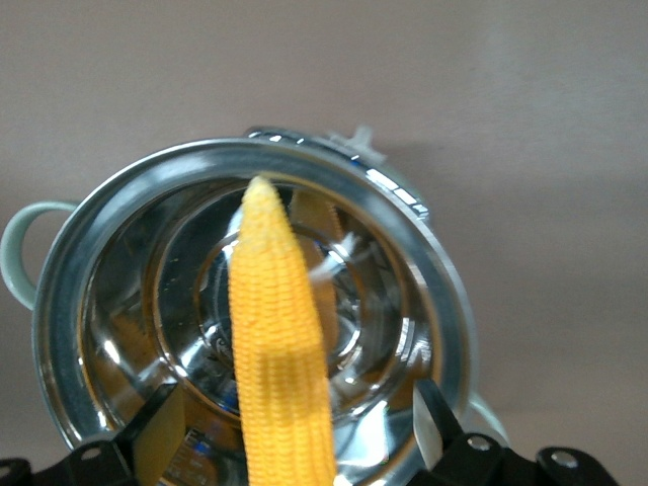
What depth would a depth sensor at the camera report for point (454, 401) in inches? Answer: 7.9 inches.
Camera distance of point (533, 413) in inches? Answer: 13.1 inches.
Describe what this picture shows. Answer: An ear of yellow corn is held over a shiny metal pot with light green handles, with dark gripper parts at the bottom of the view.
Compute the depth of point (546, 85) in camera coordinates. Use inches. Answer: 11.3 inches.
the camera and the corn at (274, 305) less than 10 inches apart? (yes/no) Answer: Yes.
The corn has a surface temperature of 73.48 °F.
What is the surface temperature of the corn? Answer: 73.48 °F
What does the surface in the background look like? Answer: It is a plain, smooth, greyish-beige surface.
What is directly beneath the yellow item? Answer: A shiny metal pot
